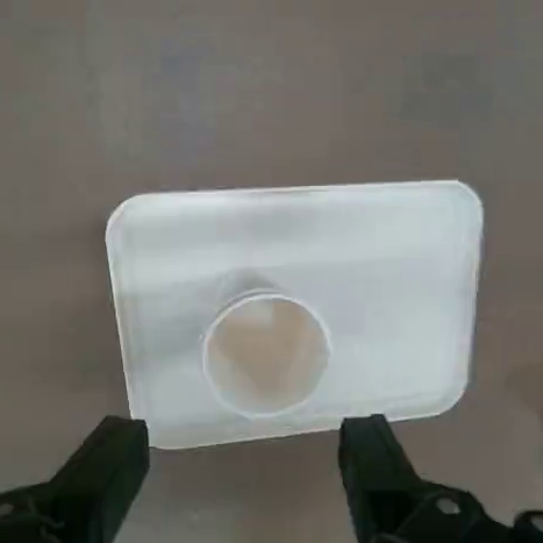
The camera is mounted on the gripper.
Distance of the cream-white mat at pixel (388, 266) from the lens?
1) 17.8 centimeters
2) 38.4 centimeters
2
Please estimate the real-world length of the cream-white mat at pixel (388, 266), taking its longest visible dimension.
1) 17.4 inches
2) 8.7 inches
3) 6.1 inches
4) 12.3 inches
4
